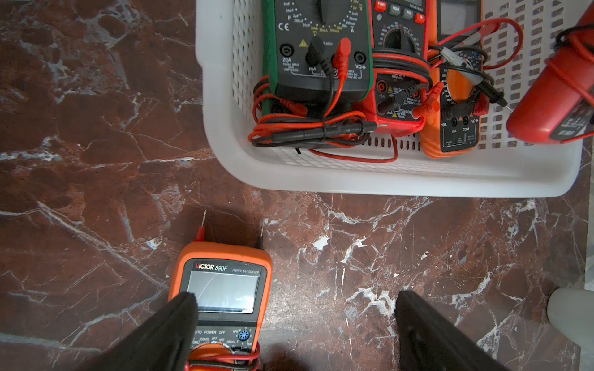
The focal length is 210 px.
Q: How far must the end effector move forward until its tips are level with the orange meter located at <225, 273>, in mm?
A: About 63 mm, forward only.
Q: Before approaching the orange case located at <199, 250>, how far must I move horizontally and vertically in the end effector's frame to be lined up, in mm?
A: Aligning the claw with the orange case located at <199, 250> in the end effector's frame takes 79 mm to the left and 34 mm down.
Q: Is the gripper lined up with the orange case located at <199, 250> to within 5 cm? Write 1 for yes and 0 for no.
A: 0
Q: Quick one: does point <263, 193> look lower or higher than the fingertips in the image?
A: Point <263, 193> is higher in the image.
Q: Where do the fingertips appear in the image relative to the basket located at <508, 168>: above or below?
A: The fingertips appear below the basket located at <508, 168> in the image.
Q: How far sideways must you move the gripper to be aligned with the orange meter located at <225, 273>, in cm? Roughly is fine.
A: 6 cm to the left, more or less.
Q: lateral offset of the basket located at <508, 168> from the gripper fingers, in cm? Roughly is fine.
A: For the basket located at <508, 168>: 24 cm to the right.
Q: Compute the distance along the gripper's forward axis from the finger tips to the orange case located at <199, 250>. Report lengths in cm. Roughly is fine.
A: Still 7 cm.
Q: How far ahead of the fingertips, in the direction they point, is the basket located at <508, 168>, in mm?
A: Approx. 157 mm.
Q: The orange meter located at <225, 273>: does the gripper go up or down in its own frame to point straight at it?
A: In the gripper's own frame, the vertical direction toward the orange meter located at <225, 273> is down.
